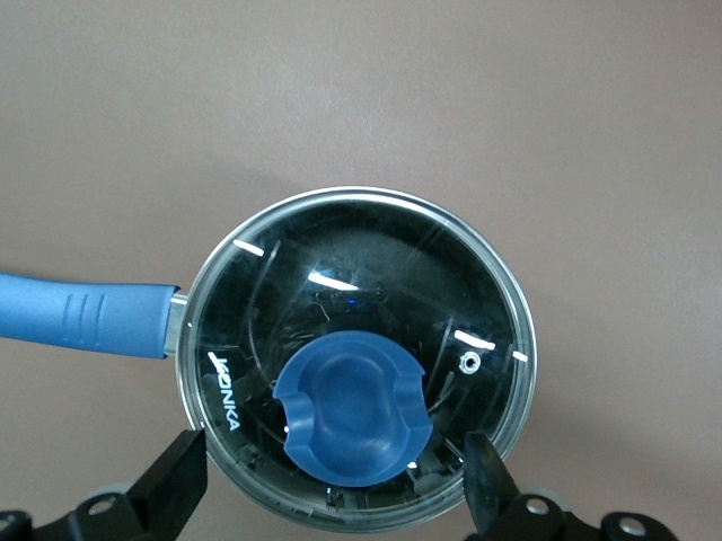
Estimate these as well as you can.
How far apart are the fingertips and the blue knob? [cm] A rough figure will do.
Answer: 1
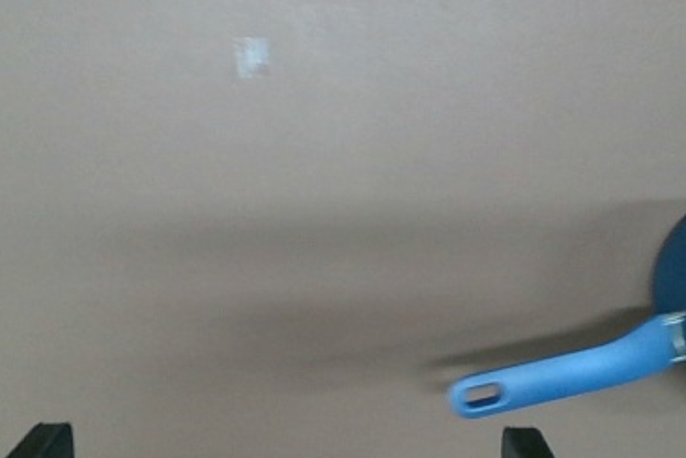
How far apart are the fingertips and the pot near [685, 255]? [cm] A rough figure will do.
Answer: 45
